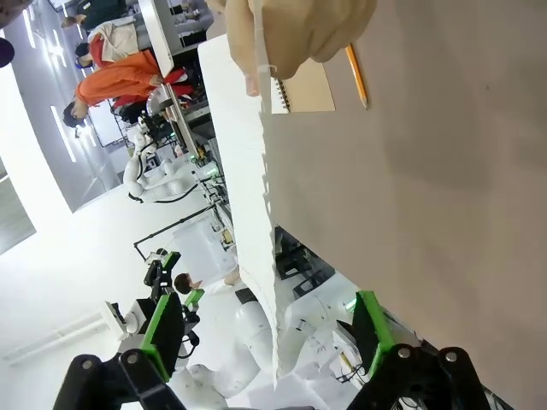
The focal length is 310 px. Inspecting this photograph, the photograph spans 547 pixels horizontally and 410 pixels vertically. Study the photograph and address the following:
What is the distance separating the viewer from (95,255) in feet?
12.622

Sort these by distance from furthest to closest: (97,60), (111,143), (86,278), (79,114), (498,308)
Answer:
(111,143)
(86,278)
(97,60)
(79,114)
(498,308)

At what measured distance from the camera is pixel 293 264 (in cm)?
358.1

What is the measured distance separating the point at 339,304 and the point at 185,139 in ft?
6.053

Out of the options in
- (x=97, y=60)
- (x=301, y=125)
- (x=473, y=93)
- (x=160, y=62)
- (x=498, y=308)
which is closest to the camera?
(x=473, y=93)

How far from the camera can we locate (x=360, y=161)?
405mm

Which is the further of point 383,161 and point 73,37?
point 73,37

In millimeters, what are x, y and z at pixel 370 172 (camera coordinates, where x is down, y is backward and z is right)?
(-52, -392, 127)

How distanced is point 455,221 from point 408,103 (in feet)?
0.427

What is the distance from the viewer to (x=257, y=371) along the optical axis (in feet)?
2.912

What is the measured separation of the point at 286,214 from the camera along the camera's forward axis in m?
0.816

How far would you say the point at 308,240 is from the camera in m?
0.752

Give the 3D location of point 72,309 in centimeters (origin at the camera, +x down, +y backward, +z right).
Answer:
(152.3, -397.6, -314.0)

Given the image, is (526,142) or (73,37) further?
(73,37)

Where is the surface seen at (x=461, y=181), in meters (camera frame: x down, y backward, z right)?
(-0.029, -0.258, 0.178)

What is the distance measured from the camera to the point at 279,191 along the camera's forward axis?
786mm

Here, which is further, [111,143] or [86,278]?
[111,143]

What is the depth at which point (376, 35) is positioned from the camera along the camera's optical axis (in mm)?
264

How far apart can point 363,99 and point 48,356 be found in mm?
5898

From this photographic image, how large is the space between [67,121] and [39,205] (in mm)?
1979

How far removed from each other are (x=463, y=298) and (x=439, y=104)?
0.227m

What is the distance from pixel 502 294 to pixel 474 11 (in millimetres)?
266

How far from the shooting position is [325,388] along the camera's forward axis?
1.115m
